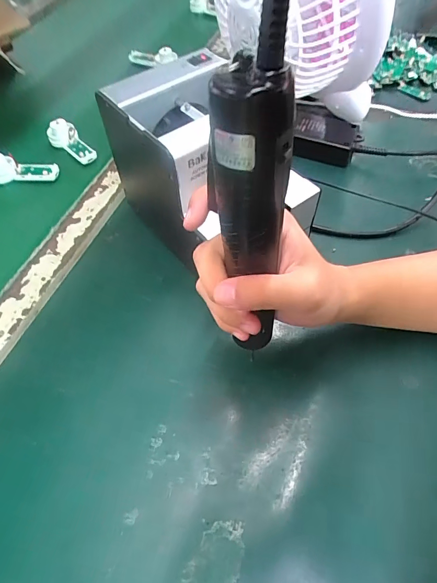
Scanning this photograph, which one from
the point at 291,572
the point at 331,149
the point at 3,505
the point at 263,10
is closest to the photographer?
the point at 263,10

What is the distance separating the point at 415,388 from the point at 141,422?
24.0 centimetres

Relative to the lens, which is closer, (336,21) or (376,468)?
(376,468)

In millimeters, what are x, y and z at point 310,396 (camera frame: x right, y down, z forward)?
(80, 91, 319)

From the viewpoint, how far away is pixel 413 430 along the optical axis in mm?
305

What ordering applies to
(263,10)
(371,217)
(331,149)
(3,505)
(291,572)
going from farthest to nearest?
1. (331,149)
2. (371,217)
3. (3,505)
4. (291,572)
5. (263,10)

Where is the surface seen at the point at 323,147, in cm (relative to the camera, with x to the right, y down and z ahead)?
(13.9, -19.0, 48.4)

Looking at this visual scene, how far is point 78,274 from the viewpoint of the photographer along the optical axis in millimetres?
401

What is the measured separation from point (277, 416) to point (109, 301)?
0.201 m

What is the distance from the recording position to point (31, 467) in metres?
0.297

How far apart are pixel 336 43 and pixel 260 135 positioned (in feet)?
1.250

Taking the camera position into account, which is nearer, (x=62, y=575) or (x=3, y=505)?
(x=62, y=575)

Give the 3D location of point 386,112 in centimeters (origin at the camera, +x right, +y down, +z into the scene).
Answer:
(25.4, -27.1, 55.7)

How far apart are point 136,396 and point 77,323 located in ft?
0.321

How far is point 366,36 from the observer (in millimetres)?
452

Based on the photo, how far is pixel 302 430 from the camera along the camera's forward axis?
30.5cm

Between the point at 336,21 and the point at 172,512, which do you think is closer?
the point at 172,512

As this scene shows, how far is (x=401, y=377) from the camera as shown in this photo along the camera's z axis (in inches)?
12.90

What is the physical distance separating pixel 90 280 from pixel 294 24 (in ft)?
1.218

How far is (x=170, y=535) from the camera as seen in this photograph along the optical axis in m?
0.267

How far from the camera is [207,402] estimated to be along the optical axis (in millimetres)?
320

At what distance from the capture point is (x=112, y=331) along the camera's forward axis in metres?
0.360
